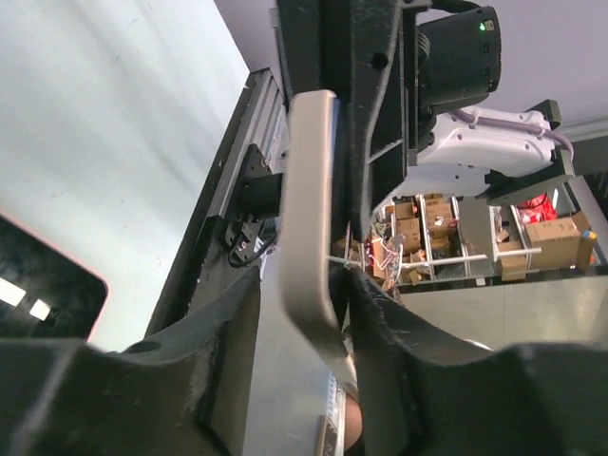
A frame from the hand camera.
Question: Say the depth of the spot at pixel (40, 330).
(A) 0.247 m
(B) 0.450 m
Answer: A

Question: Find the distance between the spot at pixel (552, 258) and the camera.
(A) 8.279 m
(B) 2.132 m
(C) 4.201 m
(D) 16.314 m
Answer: C

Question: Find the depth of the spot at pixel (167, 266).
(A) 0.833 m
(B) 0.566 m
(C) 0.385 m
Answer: C

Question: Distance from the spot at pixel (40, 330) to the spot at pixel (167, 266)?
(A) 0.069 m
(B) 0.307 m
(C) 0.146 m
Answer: C

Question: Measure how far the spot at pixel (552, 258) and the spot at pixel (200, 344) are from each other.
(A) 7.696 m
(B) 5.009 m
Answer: B

